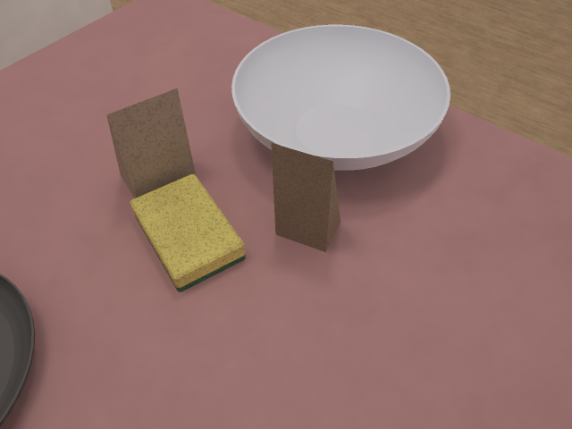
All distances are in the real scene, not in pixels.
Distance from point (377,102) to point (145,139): 27.6 centimetres
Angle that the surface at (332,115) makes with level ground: 0 degrees
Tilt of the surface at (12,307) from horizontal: 26 degrees
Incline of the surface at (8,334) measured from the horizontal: 2 degrees
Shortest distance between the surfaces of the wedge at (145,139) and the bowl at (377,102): 5.5 centimetres
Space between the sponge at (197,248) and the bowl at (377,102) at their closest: 7.0 centimetres
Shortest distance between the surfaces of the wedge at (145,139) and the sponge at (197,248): 0.8 centimetres
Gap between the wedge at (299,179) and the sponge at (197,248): 3.7 centimetres
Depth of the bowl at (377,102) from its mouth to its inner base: 6.3 centimetres
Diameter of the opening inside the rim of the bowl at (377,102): 21.8 centimetres
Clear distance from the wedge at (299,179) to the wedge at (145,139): 10.5 centimetres
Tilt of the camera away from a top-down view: 40 degrees
